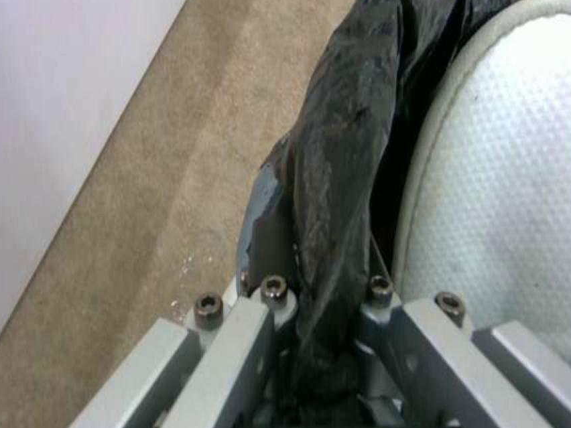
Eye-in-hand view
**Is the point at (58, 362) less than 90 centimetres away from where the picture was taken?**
Yes

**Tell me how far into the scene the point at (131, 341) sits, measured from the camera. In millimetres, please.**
478 millimetres.

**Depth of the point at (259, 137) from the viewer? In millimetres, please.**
Close to 673 millimetres.

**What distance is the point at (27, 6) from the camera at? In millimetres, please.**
That's 342 millimetres.

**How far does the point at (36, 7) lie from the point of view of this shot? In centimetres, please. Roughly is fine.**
The camera is 35 centimetres from the point at (36, 7).

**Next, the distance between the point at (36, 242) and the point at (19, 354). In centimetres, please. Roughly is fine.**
Close to 12 centimetres.

